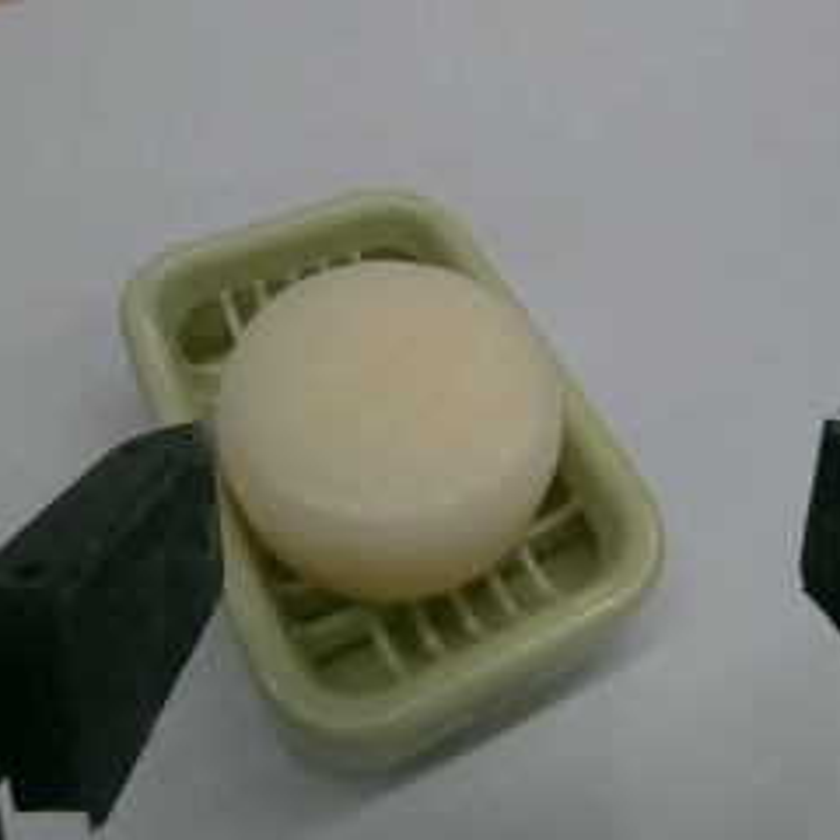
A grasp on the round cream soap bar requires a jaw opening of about 6.5 centimetres.
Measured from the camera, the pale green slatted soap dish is 14.6 centimetres away.
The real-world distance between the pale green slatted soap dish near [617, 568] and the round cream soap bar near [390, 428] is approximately 5.2 centimetres.
